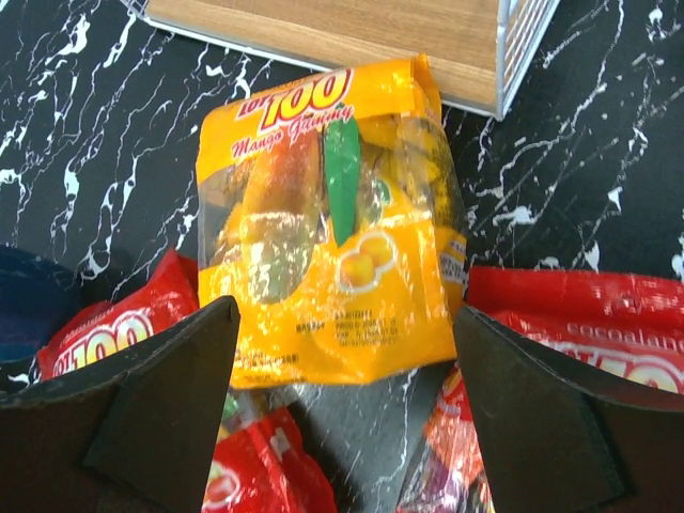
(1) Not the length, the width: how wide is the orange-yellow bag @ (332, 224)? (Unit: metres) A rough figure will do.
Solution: 0.13 m.
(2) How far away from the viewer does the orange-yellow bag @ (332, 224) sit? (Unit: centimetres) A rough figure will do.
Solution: 19 cm.
